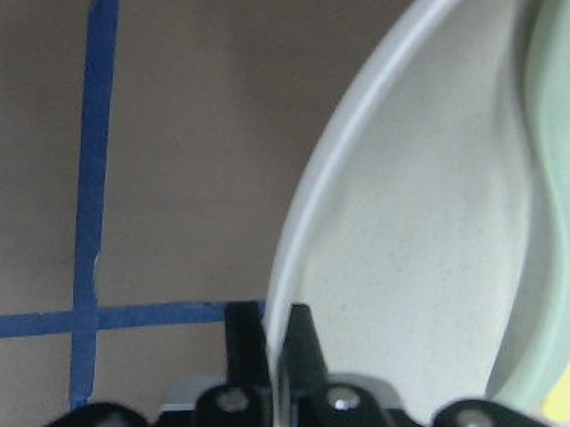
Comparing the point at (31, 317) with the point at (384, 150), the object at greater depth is the point at (31, 317).
